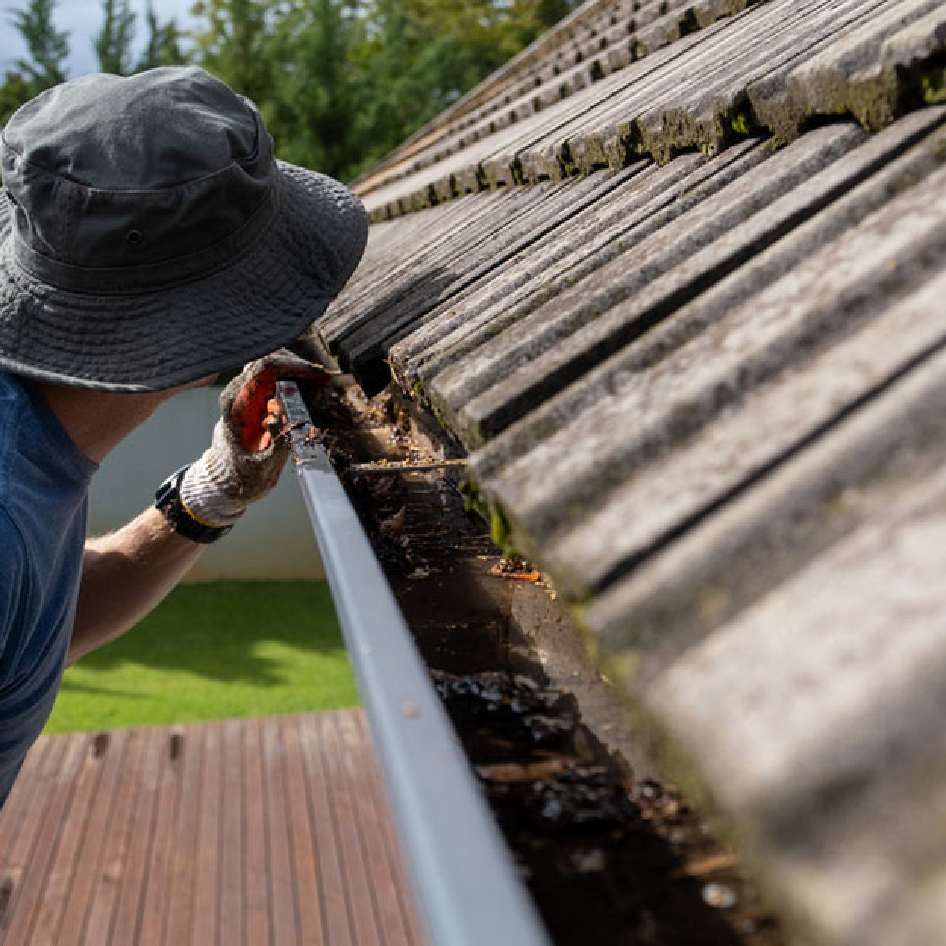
between the weathered concrete tile at (726, 294) and the work glove at (244, 441) which is further from camera work glove
How far off is the grey bucket hat at (141, 237) from whoever took this picture? I need it in centimetres. 106.7
Which would the camera see as farther away: the spot at pixel (402, 696) or the wristwatch at (185, 514)? wristwatch at (185, 514)
